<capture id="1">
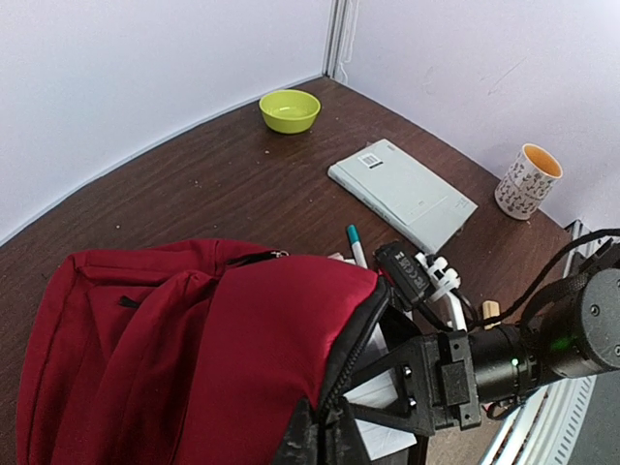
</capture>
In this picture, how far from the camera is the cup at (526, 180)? around 46.9cm
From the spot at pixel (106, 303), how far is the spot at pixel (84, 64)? around 36.4cm
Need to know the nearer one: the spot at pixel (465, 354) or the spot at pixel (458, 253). the spot at pixel (465, 354)
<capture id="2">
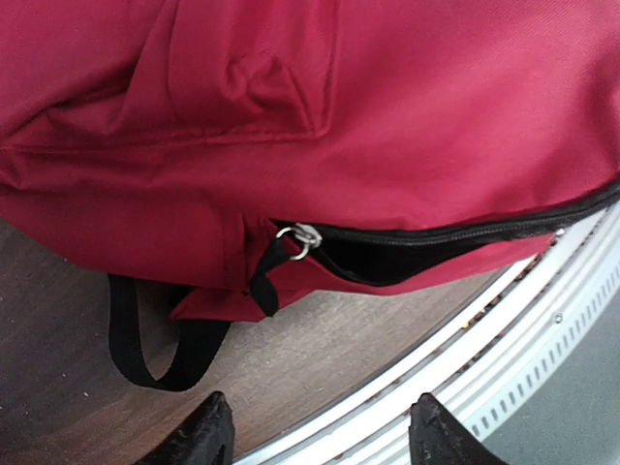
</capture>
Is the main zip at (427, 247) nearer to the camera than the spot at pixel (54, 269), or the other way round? the main zip at (427, 247)
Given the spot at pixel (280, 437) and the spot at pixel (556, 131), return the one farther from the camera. the spot at pixel (280, 437)
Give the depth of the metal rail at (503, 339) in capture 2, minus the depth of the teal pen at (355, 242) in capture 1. -21.6cm
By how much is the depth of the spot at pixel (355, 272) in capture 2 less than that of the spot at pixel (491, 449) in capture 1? 16.4cm
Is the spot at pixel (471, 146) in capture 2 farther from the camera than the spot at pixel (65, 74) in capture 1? no
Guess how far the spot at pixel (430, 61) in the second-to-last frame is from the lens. around 62.1cm
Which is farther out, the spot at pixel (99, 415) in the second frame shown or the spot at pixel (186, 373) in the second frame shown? the spot at pixel (99, 415) in the second frame shown
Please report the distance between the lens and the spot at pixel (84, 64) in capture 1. around 35.9cm
